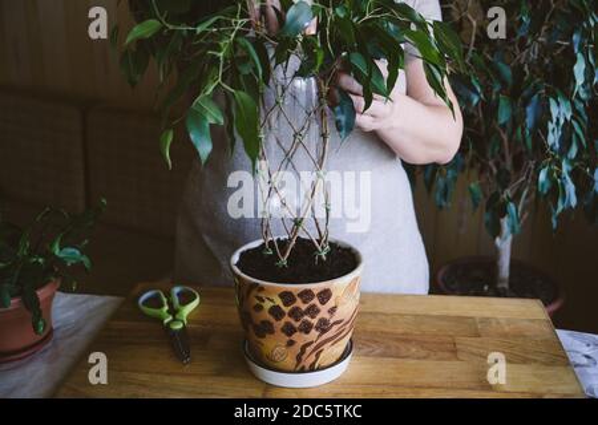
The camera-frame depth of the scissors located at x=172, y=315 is 183 centimetres.
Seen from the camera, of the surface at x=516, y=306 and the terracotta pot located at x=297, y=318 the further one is the surface at x=516, y=306.
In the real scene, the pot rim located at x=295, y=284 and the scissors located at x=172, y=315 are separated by 34 centimetres, point to point.
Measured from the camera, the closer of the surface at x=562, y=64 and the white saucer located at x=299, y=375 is the white saucer located at x=299, y=375.
